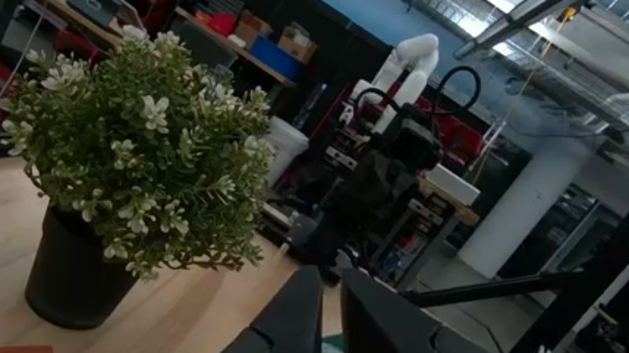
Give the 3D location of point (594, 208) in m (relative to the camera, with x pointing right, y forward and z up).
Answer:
(2.695, 4.688, -0.318)

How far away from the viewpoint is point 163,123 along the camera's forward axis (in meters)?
0.272

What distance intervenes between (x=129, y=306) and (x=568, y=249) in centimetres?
507.4

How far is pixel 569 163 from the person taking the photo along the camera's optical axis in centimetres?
471.0

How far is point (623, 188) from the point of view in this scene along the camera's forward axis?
4669mm

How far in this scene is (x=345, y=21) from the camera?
465.1 cm

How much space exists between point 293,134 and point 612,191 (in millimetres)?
3112

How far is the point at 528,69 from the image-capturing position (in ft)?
15.413

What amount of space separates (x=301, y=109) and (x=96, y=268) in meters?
4.464

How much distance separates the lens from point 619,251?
0.706m

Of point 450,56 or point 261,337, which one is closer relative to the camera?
point 261,337

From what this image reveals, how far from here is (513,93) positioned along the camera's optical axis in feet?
15.559

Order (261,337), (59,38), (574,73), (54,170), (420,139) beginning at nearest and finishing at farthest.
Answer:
(261,337) → (54,170) → (420,139) → (59,38) → (574,73)

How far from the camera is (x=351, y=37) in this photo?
4.653 m

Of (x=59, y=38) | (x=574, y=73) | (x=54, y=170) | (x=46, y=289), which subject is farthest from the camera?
(x=574, y=73)

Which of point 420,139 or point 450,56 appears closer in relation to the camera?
point 420,139

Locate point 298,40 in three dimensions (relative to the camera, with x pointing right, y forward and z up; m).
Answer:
(-0.164, 4.625, 1.293)

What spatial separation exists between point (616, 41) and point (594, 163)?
4.105 ft

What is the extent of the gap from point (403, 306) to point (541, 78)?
16.994 ft

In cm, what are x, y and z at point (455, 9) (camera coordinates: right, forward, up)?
(131.9, 466.6, 157.1)

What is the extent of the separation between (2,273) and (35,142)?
0.138 meters

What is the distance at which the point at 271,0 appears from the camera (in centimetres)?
469.0

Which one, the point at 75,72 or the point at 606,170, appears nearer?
the point at 75,72
